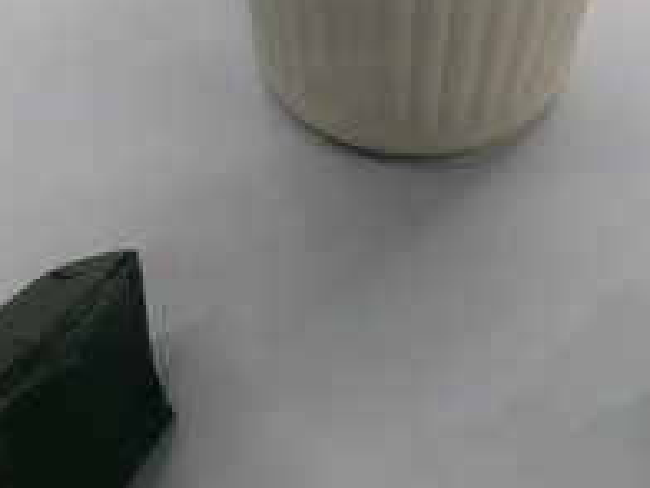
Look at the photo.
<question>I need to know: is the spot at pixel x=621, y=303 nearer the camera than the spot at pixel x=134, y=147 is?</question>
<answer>yes</answer>
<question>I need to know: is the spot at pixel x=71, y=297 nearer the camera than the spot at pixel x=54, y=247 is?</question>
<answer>yes</answer>
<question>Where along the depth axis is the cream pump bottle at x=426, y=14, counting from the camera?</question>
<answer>9.6 cm</answer>
